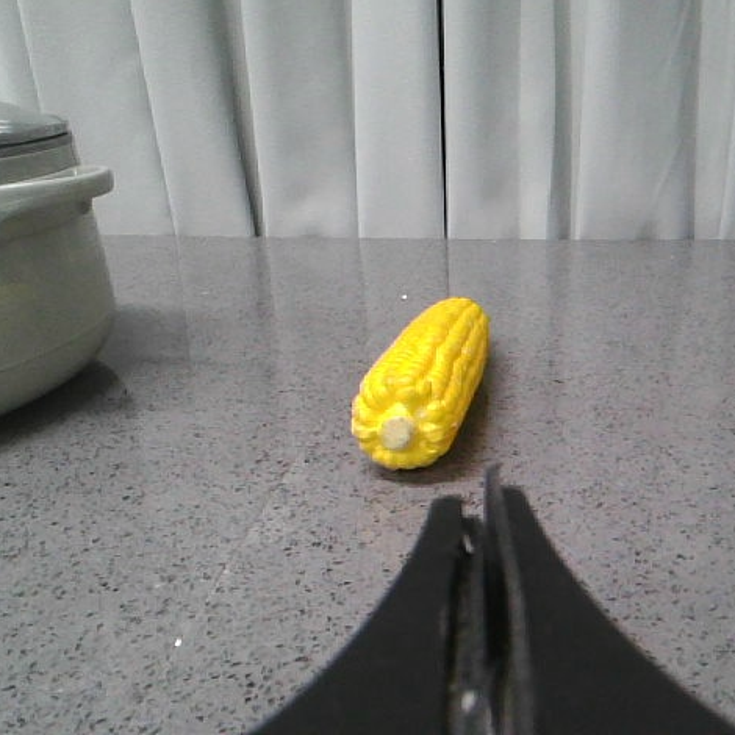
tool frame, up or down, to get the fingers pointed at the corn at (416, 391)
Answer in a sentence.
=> In the gripper's frame, pointing straight at the corn at (416, 391) requires the gripper to move down.
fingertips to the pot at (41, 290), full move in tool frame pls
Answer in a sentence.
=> In the gripper frame, the offset from the fingertips to the pot at (41, 290) is 215 mm to the left, 40 mm down and 269 mm forward.
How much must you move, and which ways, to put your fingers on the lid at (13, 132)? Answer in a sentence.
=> Your fingertips get to the lid at (13, 132) if you move the hand 221 mm to the left, 34 mm up and 283 mm forward.
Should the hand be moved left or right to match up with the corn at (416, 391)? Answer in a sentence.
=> The corn at (416, 391) lies to the gripper's left.
